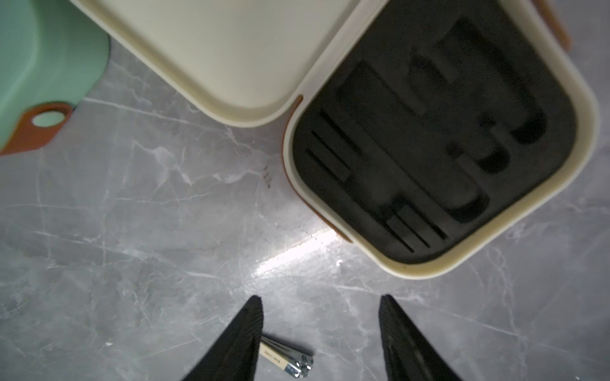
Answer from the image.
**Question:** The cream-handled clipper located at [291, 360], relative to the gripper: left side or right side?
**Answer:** left

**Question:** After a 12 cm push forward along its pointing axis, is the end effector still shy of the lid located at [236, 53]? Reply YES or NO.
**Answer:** NO

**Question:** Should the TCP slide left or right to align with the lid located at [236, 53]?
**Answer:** left

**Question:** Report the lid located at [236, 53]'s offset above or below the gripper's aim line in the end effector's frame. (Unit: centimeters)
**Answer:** up by 9.5 cm

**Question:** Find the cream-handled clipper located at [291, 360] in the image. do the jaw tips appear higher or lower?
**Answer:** higher

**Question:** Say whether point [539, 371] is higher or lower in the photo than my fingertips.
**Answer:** lower

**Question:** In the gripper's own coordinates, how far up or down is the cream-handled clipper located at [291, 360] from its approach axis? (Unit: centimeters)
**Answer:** down by 10.2 cm

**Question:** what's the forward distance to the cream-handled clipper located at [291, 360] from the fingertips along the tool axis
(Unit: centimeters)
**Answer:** 3.2 cm

